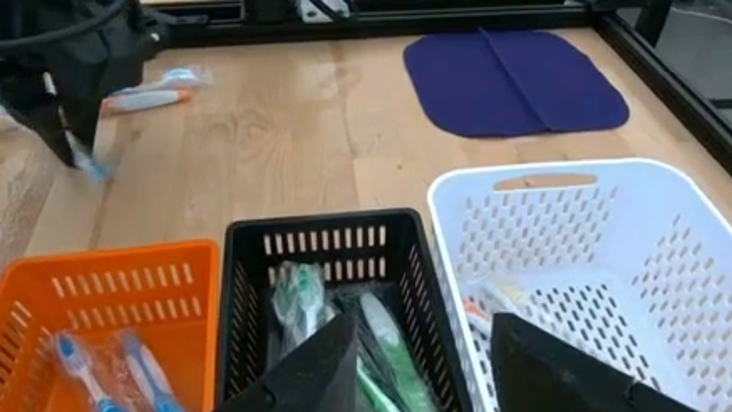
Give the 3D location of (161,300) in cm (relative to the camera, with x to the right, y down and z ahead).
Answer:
(-11.7, 5.5, 30.7)

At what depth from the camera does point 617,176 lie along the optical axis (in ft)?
1.017

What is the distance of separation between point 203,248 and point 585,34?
0.506 meters

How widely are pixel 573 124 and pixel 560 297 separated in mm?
203

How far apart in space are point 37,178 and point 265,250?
0.753ft

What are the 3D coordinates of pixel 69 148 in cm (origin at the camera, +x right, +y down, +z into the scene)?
(-23.4, -4.5, 42.8)

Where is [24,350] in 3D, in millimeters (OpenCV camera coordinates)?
(-176, 75, 271)

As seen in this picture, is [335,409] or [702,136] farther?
[702,136]

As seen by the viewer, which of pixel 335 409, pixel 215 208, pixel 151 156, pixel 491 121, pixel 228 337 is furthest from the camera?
pixel 491 121

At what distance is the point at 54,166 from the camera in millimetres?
436

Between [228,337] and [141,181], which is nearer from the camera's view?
[228,337]

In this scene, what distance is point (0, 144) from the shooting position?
456 mm

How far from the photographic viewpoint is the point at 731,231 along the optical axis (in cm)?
25.8

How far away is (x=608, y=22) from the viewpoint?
0.601m

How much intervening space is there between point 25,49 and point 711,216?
39.7 centimetres

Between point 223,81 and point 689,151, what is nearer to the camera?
point 689,151

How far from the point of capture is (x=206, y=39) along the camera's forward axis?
57.7cm

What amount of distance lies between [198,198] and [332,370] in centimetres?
35.6

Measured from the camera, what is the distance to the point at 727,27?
101.30 inches

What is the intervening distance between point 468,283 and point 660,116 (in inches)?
11.31

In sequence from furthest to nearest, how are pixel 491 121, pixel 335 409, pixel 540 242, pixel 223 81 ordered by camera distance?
pixel 223 81, pixel 491 121, pixel 540 242, pixel 335 409

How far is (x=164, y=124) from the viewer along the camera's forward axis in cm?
47.9

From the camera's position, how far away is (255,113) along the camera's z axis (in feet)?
1.617
